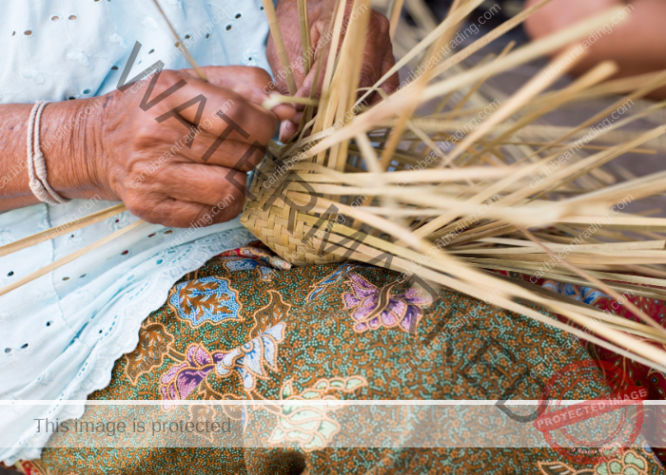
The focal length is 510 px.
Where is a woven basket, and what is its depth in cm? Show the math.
Pixel: (284, 219)
Edge pixels: (254, 174), (318, 263)
Size in the image = sqrt((318 - 254)**2 + (263 - 174)**2) = 110 px
Physical size ~ 6.7 cm
Depth = focal length * physical size / size in the image = 510 * 6.7 / 110 = 31.1 cm
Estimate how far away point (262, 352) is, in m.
0.256
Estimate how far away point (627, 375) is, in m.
0.285
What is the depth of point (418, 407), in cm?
23.2
